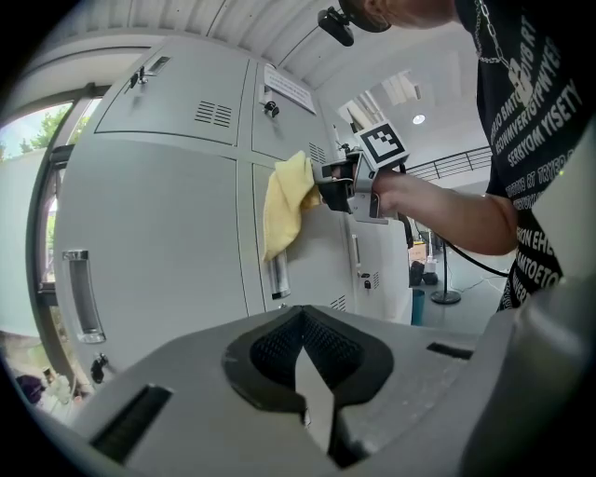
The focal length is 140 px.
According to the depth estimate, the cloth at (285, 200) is 24.0 centimetres from the camera.
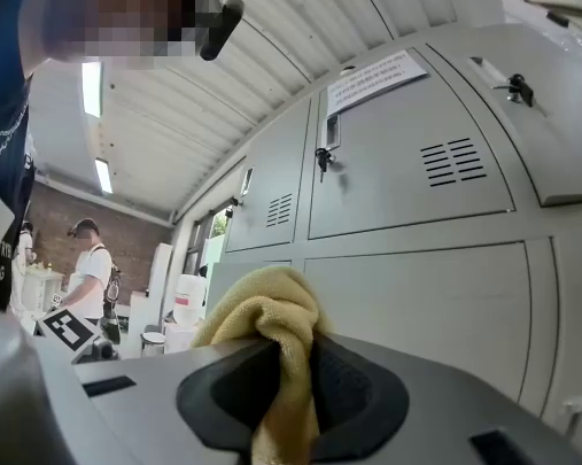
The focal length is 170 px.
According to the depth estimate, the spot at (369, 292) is 17.8 centimetres from the camera.
